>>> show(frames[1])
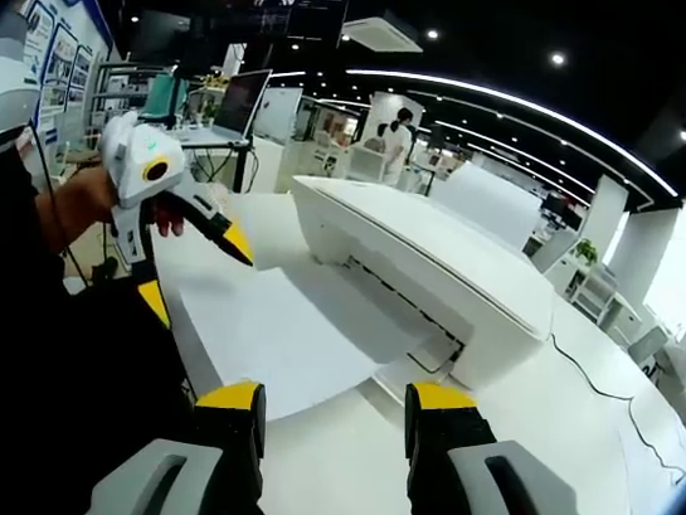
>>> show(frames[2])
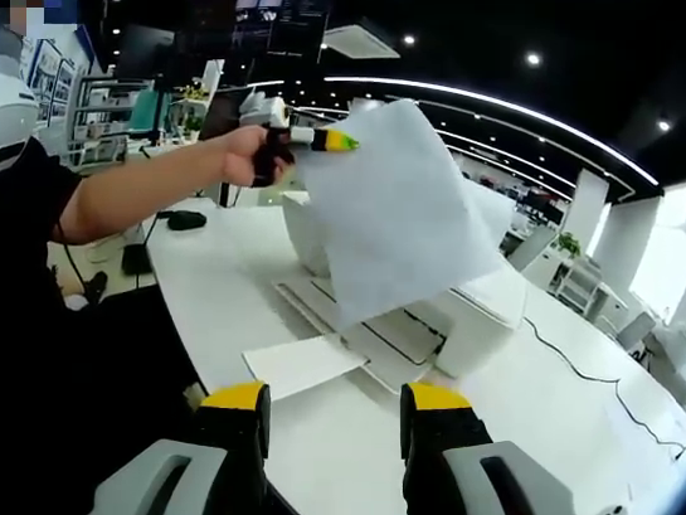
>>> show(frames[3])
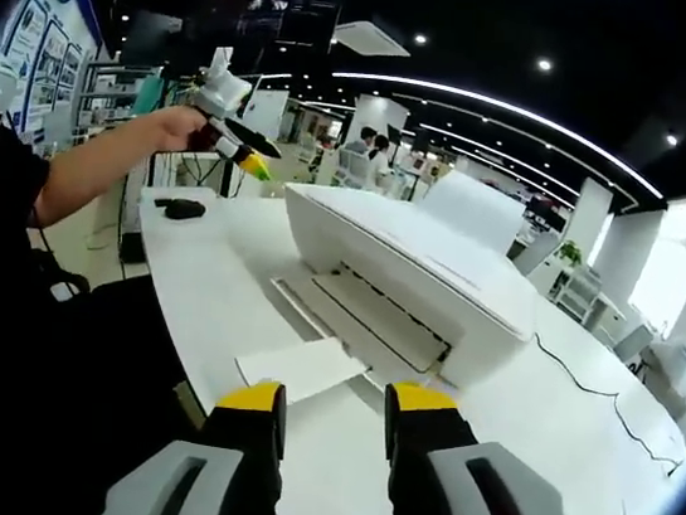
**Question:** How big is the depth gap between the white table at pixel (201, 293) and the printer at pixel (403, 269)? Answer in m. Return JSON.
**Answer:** {"answer_m": 0.045}

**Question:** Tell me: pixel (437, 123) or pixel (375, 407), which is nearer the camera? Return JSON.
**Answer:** {"answer": "pixel (375, 407)"}

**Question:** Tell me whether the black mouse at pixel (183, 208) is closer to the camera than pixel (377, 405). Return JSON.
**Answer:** {"answer": false}

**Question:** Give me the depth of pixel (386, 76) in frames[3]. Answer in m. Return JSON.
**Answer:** {"answer_m": 3.865}

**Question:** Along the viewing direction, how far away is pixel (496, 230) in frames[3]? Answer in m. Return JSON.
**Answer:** {"answer_m": 0.488}

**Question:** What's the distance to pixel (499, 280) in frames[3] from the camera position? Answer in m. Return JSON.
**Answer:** {"answer_m": 0.319}

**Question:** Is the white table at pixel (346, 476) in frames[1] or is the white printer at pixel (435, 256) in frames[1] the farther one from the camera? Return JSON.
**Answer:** {"answer": "white printer"}

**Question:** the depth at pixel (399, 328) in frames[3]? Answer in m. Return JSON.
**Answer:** {"answer_m": 0.378}

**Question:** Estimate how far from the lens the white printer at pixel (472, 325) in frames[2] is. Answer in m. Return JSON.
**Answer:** {"answer_m": 0.259}

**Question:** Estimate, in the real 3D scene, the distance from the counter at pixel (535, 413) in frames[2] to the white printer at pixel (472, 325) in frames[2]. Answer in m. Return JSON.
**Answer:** {"answer_m": 0.251}

